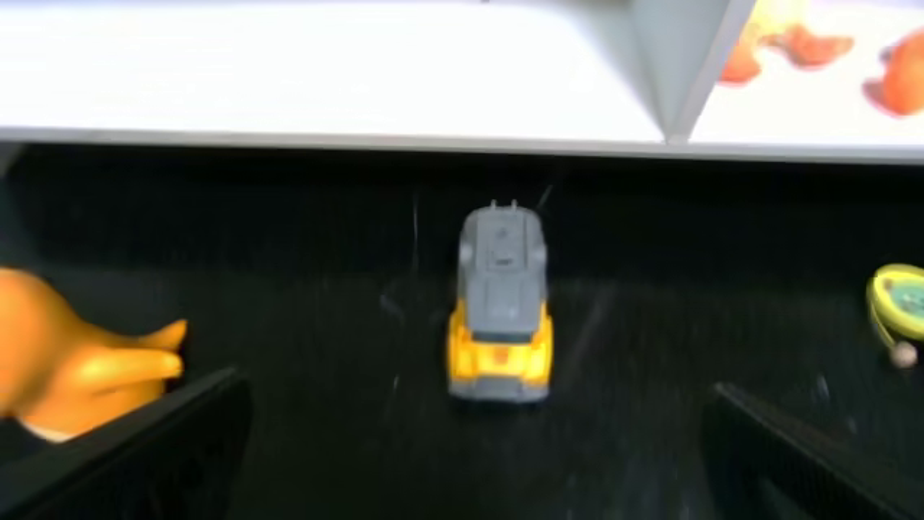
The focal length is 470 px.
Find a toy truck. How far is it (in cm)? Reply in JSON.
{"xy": [498, 319], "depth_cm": 24.0}
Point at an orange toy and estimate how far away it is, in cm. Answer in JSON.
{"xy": [81, 374], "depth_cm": 23.0}
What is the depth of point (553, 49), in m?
0.327
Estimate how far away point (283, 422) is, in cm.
28.0
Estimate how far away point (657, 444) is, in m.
0.268
